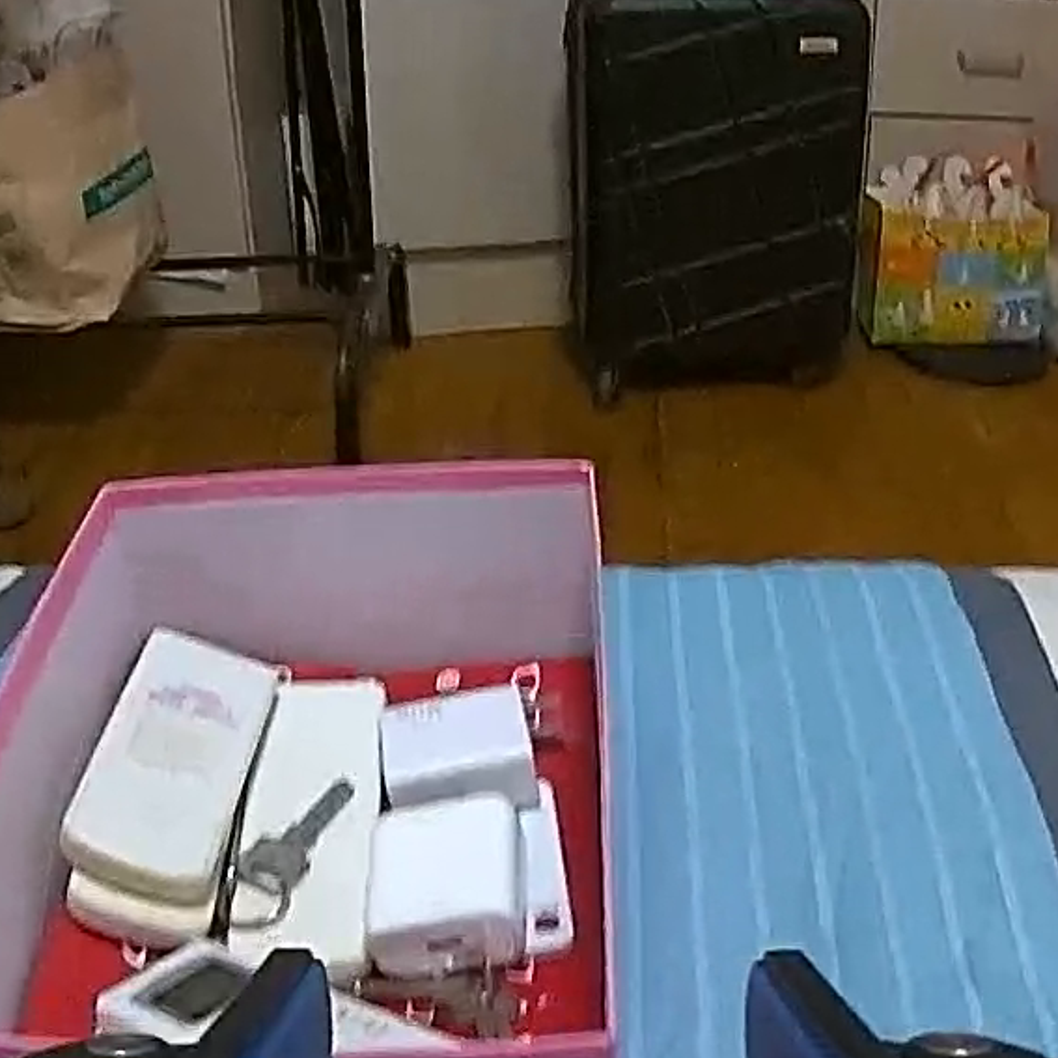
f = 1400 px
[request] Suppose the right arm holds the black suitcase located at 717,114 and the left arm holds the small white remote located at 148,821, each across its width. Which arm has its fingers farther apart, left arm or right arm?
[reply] right arm
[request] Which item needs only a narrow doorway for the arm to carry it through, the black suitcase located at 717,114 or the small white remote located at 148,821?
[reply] the small white remote
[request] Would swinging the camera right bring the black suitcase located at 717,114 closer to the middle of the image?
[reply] yes
